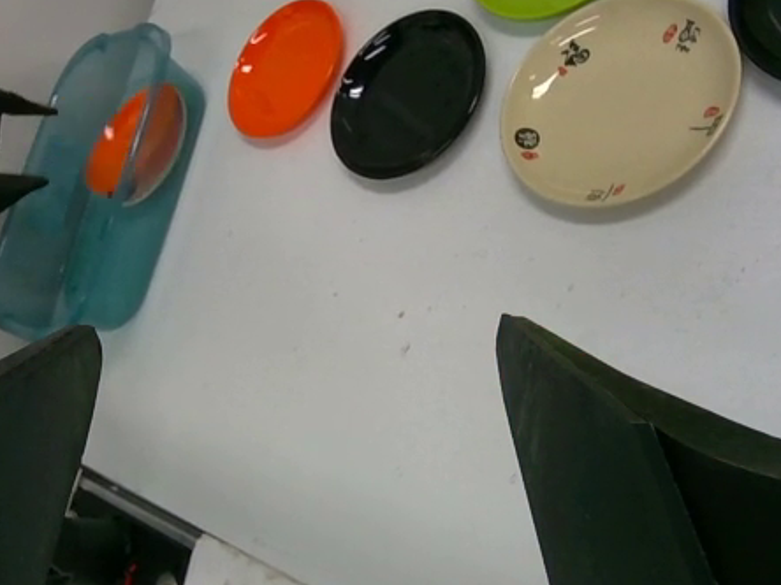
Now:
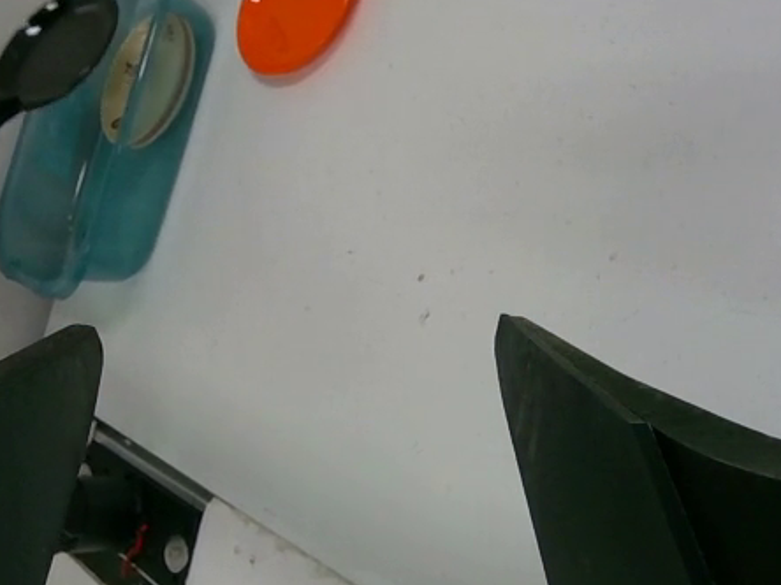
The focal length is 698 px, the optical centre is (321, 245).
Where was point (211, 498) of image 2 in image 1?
[201, 534]
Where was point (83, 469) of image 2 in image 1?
[70, 513]
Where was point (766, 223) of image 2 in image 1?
[696, 255]
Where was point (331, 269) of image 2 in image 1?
[317, 311]
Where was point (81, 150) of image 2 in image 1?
[74, 208]
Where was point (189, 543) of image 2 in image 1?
[178, 580]
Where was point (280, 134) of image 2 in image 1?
[268, 191]
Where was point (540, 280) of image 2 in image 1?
[508, 311]
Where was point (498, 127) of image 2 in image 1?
[467, 180]
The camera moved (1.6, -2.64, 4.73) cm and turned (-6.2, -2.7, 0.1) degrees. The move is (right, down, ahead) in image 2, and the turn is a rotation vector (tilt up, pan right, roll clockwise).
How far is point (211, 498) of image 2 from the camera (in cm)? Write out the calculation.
In image 1: (201, 534)
Lens distortion: small
Corrected for the turn = (201, 534) rotated by (6.2, 2.7, -0.1) degrees = (239, 448)
Shift in y = 448 - 498 = -50 px
Pixels from centre = 448 - 245 = 203 px
Depth = (focal length * move down - pixels from centre * move ahead) / shift = (698 * (-2.64) - 203 * 4.73) / (-50) = (-1842.72 - 960.19) / (-50) = -2802.91 / (-50) = 56.1 cm
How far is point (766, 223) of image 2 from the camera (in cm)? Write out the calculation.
In image 1: (696, 255)
Lens distortion: small
Corrected for the turn = (696, 255) rotated by (6.2, 2.7, -0.1) degrees = (741, 178)
Shift in y = 178 - 223 = -45 px
Pixels from centre = 178 - 245 = -67 px
Depth = (focal length * move down - pixels from centre * move ahead) / shift = (698 * (-2.64) - (-67) * 4.73) / (-45) = (-1842.72 - (-316.91)) / (-45) = -1525.81 / (-45) = 33.9 cm
